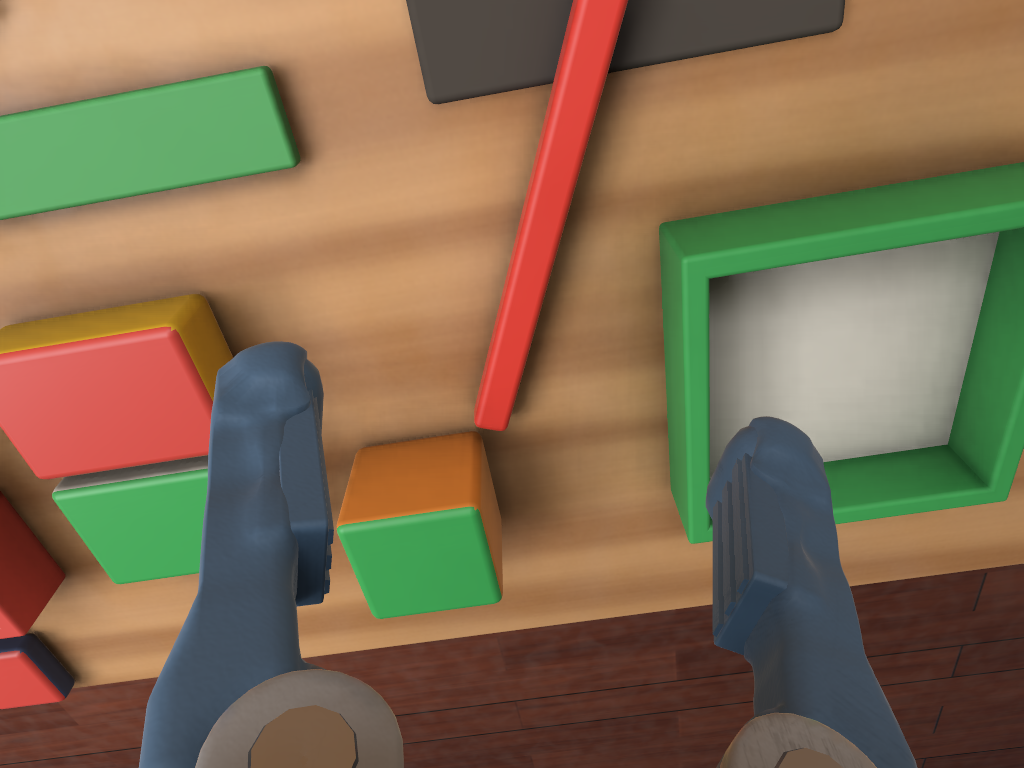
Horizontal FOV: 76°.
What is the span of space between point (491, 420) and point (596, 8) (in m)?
0.15

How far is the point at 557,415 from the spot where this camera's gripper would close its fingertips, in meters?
0.16

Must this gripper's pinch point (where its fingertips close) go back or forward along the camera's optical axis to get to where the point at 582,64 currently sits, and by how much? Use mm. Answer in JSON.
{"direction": "forward", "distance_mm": 68}

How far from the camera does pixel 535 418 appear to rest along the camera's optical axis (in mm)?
279

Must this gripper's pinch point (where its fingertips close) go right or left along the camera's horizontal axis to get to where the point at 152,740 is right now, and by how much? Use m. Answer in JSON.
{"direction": "left", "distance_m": 0.035}

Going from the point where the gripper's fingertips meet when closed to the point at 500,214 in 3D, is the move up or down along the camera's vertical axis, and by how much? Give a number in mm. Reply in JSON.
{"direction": "up", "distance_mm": 67}

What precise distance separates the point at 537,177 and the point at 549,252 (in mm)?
25

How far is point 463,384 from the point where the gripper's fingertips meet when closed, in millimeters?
147

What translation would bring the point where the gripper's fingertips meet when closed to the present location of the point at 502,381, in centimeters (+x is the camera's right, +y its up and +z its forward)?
(-0.6, 0.9, 12.8)

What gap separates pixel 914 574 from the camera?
1.110 ft

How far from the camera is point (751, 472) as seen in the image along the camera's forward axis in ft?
0.36

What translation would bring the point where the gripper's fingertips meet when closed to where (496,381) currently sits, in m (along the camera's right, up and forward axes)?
(-0.008, 0.009, 0.128)

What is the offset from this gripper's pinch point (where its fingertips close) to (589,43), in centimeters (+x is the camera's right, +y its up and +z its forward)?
(1.9, 10.5, 6.5)

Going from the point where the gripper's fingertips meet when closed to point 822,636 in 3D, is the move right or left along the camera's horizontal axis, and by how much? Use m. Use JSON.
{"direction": "right", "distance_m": 0.037}

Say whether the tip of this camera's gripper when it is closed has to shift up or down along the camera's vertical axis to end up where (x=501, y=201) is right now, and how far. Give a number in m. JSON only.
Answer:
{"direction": "up", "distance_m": 0.071}

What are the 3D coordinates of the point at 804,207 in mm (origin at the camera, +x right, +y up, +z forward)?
(99, 60, 223)

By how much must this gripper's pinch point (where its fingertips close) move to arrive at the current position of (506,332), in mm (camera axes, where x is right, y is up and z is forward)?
(-5, 27, 116)

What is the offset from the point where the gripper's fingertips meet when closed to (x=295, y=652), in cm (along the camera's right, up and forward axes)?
(-2.6, -2.1, -5.3)

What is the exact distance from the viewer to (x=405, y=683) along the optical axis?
161.6 cm
